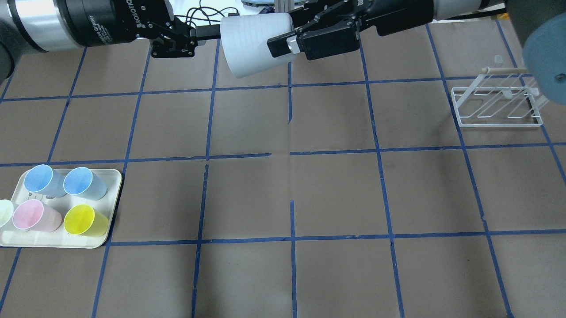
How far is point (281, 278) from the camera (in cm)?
74.5
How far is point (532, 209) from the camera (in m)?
0.786
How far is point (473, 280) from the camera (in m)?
0.724
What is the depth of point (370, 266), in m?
0.748
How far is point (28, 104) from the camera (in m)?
1.010
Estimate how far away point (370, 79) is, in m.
0.978
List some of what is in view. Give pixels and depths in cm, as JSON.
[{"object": "pink plastic cup", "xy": [30, 214], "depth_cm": 80.4}, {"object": "wooden rack dowel", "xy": [483, 70], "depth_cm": 76.0}, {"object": "blue cup near yellow", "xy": [79, 180], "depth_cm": 83.8}, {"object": "yellow plastic cup", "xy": [81, 219], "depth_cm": 80.0}, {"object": "blue cup", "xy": [40, 179], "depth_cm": 84.3}, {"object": "pale green plastic cup", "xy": [6, 208], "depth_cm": 80.4}]
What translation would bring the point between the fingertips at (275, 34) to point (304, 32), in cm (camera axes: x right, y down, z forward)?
3.3, 1.9, -5.3
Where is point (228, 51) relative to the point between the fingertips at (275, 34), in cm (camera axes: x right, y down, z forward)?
-5.6, 3.0, -2.2
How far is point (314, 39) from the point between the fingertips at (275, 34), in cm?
9.0
